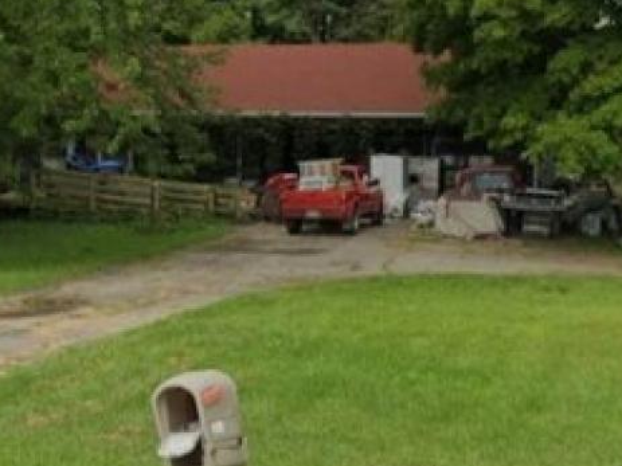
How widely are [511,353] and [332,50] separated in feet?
109

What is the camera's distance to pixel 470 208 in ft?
119

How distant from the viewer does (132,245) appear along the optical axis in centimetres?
3448

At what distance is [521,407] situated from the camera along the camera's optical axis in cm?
1497

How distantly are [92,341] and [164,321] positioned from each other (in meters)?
1.81

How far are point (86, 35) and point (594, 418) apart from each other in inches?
650

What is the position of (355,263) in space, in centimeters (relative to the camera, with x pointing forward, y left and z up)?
(3069, -90, -62)

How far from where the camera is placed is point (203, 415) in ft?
19.7

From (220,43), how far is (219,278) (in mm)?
20922

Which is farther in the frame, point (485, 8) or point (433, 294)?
point (485, 8)

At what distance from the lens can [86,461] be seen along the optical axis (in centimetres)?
1235

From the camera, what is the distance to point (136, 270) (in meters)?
29.3

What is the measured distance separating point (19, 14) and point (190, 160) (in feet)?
46.2

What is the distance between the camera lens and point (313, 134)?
156 feet

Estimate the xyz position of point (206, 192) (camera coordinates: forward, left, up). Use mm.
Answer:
(43013, 2986, 1153)

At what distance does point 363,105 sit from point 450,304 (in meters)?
22.7

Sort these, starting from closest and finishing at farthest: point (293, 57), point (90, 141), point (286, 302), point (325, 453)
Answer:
point (325, 453), point (286, 302), point (90, 141), point (293, 57)

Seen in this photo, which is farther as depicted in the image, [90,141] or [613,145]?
[90,141]

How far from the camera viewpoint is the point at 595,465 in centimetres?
1250

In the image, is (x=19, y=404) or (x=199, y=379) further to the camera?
(x=19, y=404)

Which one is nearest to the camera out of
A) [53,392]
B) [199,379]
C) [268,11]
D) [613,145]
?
[199,379]

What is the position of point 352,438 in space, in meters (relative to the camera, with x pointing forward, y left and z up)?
(13.61, -0.37, -1.84)

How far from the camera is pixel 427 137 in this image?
4699 centimetres
